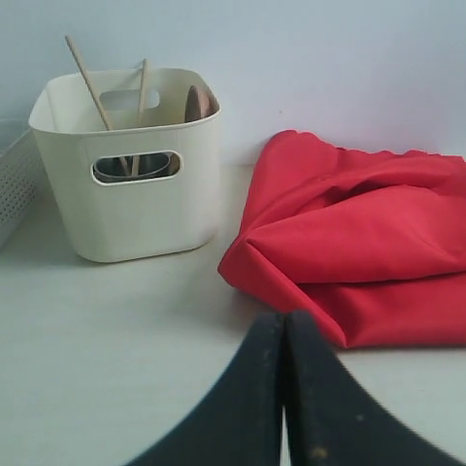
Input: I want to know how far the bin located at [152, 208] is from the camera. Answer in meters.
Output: 0.467 m
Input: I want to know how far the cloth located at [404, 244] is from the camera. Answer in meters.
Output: 0.440 m
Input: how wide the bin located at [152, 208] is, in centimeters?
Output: 16.0 cm
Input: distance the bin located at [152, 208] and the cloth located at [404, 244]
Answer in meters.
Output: 0.242 m
